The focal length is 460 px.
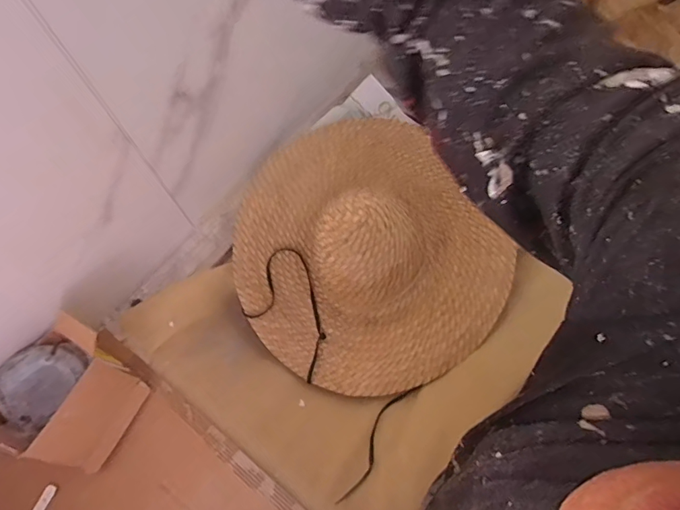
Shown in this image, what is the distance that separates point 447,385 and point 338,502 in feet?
0.735

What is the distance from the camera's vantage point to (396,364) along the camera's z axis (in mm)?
705

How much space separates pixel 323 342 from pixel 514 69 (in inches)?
23.28

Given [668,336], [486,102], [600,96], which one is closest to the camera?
[668,336]

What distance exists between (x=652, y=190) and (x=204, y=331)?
2.192 ft

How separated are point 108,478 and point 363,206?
19.89 inches

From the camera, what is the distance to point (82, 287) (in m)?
0.680

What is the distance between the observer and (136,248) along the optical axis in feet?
2.372

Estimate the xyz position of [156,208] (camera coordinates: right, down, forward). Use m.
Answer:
(-0.287, -0.073, 0.716)

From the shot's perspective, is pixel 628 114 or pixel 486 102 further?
pixel 486 102

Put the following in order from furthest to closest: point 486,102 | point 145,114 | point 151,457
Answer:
point 151,457 → point 145,114 → point 486,102

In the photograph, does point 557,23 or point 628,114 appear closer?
point 628,114

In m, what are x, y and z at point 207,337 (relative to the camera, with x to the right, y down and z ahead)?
(-0.212, 0.132, 0.730)

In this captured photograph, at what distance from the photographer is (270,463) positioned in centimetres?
63.0

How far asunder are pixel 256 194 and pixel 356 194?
0.231 meters

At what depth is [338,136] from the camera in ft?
2.697

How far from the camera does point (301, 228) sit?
0.802 metres

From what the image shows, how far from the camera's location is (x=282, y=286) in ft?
2.536

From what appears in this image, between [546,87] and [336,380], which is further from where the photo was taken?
[336,380]

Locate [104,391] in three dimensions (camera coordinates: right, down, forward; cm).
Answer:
(-31.6, 18.4, 61.3)

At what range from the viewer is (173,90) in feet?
1.879

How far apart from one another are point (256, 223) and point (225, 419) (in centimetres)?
31.2

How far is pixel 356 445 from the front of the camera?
2.195 ft
